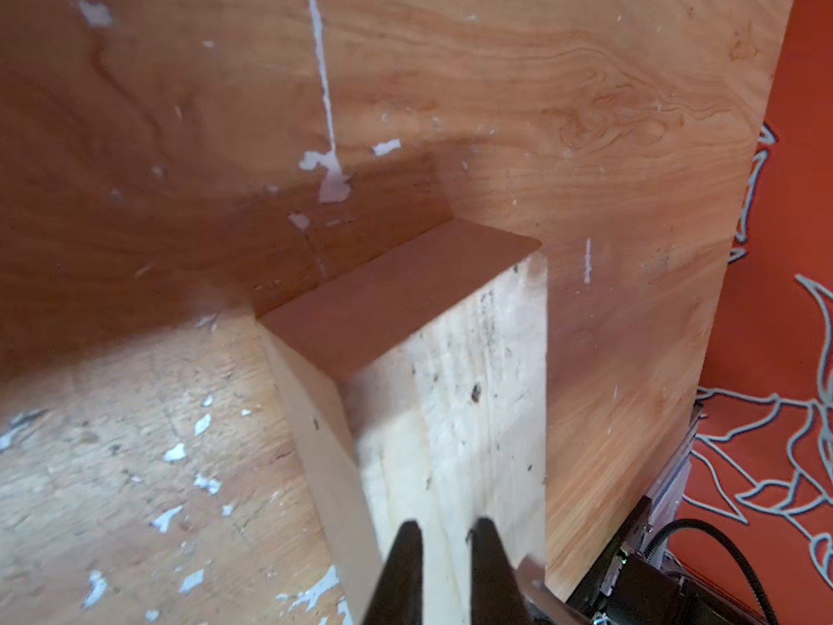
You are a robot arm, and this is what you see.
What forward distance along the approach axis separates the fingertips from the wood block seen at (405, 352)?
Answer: 26 millimetres
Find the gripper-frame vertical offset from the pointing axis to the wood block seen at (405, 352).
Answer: up 27 millimetres
